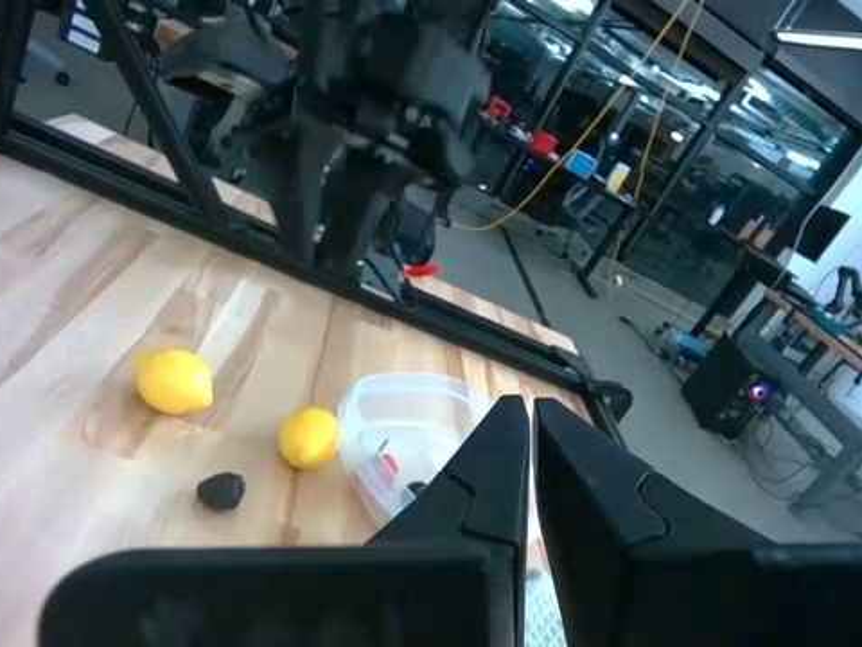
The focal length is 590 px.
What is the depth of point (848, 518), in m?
3.436
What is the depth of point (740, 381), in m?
3.447
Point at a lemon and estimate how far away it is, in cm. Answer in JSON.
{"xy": [173, 371], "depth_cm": 39.0}
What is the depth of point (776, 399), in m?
3.495
